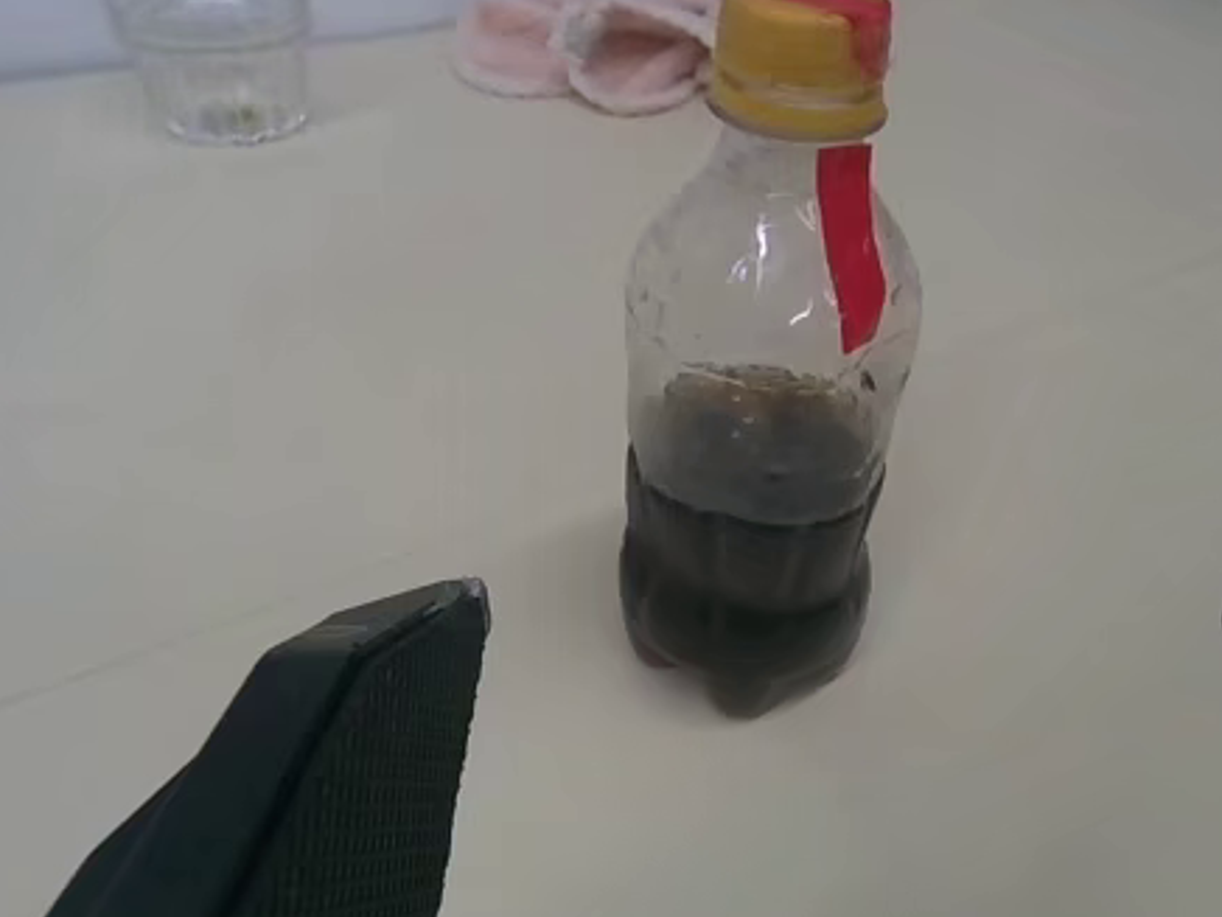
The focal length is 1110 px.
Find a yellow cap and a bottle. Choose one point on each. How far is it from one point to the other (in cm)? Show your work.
Yellow cap: at (800, 32), depth ≈ 17.3 cm
Bottle: at (774, 284), depth ≈ 20.4 cm
Gap in the image plane ≈ 3.4 cm
Depth gap = 20.4 - 17.3 = 3.1 cm
Total distance = sqrt(gap in the image plane^2 + depth gap^2) = sqrt(3.4^2 + 3.1^2) = 4.6 cm
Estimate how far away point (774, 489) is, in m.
0.227
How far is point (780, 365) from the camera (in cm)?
21.1
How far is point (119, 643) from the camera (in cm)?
26.9
